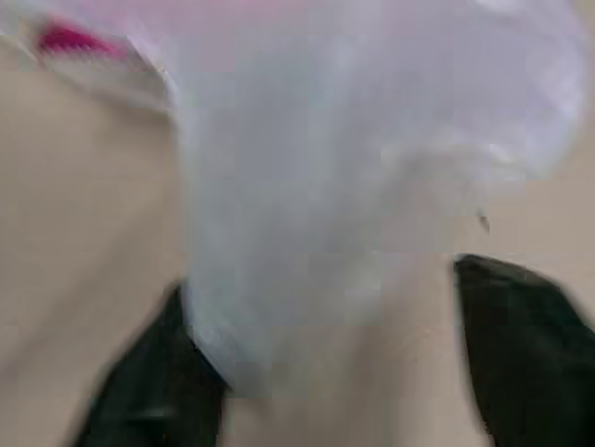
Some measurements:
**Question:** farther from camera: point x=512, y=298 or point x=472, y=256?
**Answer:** Point x=472, y=256.

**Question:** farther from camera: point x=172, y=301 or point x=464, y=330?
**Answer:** Point x=464, y=330.

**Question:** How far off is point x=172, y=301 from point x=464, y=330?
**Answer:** 6.2 cm.

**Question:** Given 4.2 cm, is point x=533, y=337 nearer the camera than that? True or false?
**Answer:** False.

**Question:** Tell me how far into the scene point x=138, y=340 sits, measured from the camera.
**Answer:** 6.9 cm.

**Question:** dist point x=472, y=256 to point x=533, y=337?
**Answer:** 3.2 cm.

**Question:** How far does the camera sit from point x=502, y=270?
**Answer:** 8.4 cm.

